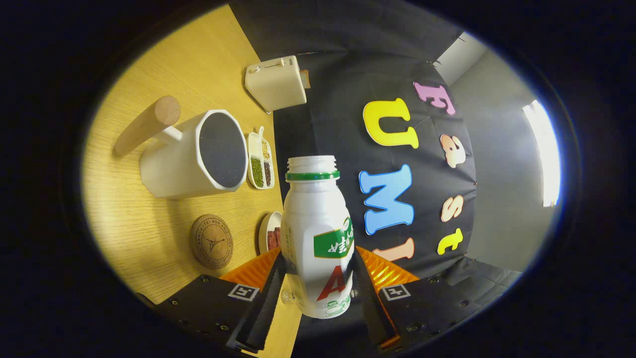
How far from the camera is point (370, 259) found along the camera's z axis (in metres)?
0.113

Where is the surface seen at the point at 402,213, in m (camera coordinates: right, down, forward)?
(0.447, 0.176, 0.815)

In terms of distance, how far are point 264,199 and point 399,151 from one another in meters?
0.741

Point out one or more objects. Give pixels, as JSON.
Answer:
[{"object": "wooden table", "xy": [198, 59]}, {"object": "round wooden handle", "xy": [146, 124]}]

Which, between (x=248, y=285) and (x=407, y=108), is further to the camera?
(x=407, y=108)

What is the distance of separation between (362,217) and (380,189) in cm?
19.3

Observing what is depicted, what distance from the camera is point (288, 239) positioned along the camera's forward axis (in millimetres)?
105

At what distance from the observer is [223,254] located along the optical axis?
8.43 inches

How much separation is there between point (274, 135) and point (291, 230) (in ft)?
2.684

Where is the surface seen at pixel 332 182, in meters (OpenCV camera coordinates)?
(0.007, -0.002, 0.108)

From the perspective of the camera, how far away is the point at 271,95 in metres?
0.531

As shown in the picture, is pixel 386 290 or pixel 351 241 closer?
pixel 386 290

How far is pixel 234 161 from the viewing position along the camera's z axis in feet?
0.561

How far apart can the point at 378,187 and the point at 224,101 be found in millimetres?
782

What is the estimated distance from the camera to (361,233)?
0.816m

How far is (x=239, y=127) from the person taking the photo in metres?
0.173

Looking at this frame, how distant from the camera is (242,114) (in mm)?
429

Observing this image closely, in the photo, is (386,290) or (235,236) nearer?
(386,290)
